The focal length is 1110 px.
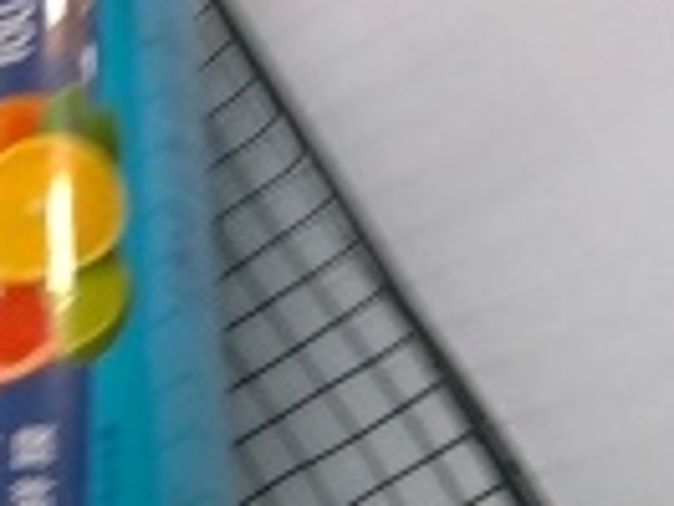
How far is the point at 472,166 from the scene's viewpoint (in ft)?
0.877

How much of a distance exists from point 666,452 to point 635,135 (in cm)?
7.1

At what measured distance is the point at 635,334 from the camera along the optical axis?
24.9 centimetres

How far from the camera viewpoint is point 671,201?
10.00 inches

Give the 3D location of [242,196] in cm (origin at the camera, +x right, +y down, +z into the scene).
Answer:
(-2.4, -1.4, 27.9)

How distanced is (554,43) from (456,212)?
0.047 m

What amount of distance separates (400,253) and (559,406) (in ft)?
0.166

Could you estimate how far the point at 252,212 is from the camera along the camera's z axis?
10.91 inches

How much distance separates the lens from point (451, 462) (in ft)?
0.827

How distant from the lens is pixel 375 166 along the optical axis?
27.3cm

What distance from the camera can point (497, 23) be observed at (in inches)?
10.80

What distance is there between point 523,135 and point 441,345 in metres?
0.054

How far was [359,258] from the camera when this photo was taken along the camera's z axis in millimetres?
268

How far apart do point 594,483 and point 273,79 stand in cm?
12.0

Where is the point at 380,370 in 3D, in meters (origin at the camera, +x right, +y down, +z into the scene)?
(0.009, 0.027, 0.260)

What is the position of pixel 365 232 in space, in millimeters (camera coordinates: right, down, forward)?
(6, -5, 267)

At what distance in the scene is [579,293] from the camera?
0.833 feet
